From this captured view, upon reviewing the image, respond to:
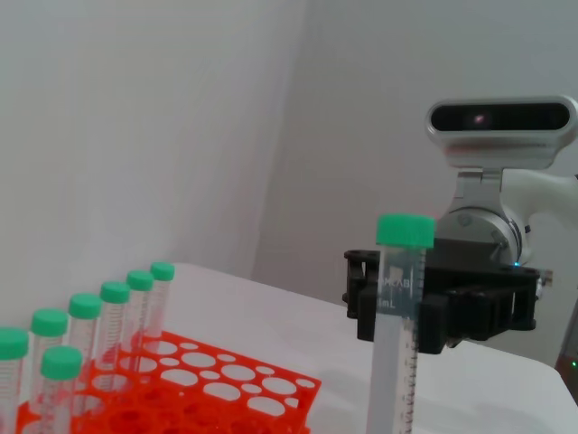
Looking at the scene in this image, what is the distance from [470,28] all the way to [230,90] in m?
0.45

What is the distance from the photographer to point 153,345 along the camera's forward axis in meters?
0.46

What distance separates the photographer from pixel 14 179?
1.581ft

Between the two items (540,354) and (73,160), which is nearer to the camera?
(73,160)

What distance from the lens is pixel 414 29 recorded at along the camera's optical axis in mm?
995

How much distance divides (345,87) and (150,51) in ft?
1.66

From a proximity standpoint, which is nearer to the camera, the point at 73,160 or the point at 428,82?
the point at 73,160

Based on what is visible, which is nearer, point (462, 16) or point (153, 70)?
point (153, 70)

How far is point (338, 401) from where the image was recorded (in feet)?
1.76

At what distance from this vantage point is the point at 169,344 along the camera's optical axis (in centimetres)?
48.9

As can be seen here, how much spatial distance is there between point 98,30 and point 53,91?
0.263ft

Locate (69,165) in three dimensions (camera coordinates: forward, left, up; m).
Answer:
(0.543, 0.209, 0.053)

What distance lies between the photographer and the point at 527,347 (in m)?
1.00

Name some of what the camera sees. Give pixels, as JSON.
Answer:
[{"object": "tube", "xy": [397, 335]}]

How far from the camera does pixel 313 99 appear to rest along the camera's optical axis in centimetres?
106.2

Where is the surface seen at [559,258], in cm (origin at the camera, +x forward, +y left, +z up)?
(97.0, -48.2, -6.8)

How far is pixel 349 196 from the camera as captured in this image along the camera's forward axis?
1072 mm

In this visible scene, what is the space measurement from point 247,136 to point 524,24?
512 mm
